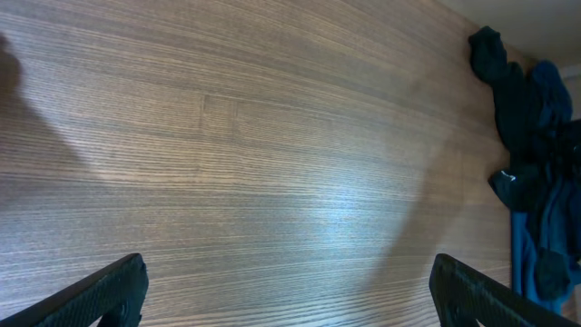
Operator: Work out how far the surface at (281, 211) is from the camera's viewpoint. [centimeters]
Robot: Approximately 34.3cm.
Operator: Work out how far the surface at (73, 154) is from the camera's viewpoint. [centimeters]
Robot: Approximately 24.8cm.
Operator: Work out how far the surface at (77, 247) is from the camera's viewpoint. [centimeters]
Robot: Approximately 24.2cm.
